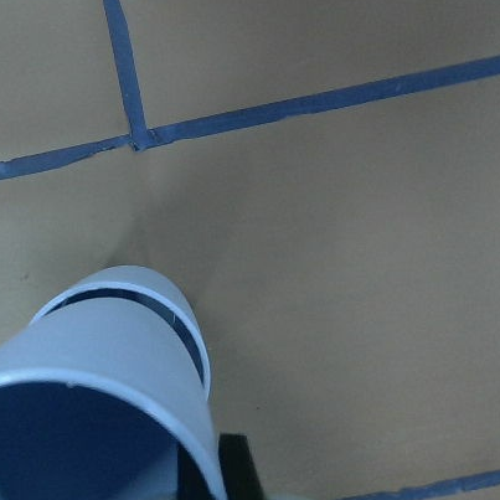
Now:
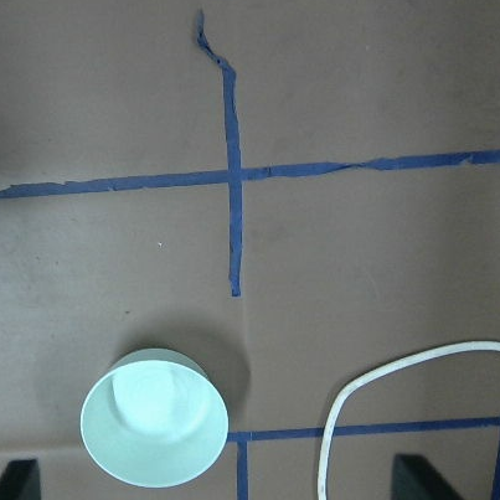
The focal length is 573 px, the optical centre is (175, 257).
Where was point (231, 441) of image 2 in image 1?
out of view
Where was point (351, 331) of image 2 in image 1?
out of view
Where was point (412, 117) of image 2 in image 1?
out of view
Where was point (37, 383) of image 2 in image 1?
out of view
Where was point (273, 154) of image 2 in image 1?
out of view
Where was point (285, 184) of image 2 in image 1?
out of view
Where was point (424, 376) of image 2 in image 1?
out of view
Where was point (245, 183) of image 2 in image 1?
out of view
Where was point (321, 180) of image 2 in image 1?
out of view
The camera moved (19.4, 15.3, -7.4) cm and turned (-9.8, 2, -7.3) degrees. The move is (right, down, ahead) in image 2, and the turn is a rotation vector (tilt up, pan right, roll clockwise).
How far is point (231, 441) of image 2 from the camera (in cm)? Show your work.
In image 1: out of view, so can't triangulate
Depth by eye ~ 51.6 cm
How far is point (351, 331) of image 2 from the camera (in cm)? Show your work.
In image 1: out of view, so can't triangulate
Depth by eye ~ 48.1 cm
